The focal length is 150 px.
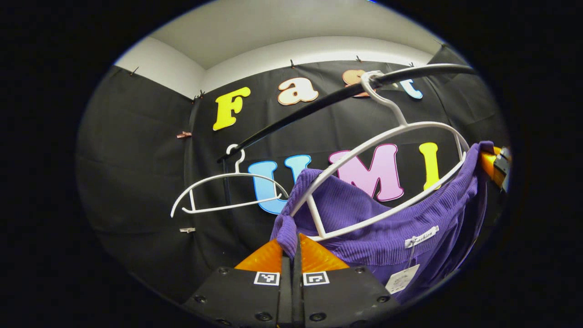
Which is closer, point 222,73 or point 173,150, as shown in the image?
point 173,150

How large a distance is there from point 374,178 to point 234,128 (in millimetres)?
814

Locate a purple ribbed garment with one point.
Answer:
(387,228)

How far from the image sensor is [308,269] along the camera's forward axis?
2.80 inches

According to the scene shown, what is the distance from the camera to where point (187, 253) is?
60.6cm

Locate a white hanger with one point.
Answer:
(387, 136)

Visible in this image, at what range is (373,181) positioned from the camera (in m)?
0.58

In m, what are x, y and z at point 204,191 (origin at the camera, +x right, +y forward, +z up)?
(-0.549, 0.798, -0.186)

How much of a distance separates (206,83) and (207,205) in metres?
1.71

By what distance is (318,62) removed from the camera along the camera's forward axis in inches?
31.29

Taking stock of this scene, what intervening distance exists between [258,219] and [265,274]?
717 millimetres

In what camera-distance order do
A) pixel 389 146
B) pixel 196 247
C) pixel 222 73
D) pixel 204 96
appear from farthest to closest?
pixel 222 73 → pixel 204 96 → pixel 196 247 → pixel 389 146

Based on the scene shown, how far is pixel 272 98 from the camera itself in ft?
2.59

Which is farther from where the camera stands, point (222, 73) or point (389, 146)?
point (222, 73)

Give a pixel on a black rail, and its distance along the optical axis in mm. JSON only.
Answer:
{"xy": [319, 102], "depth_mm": 194}

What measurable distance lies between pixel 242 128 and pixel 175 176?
571 mm

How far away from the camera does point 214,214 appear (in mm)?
770

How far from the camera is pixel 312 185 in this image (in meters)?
0.15

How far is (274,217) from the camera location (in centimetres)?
68.8

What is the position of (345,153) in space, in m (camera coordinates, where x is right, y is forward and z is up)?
(0.253, 0.649, 0.064)
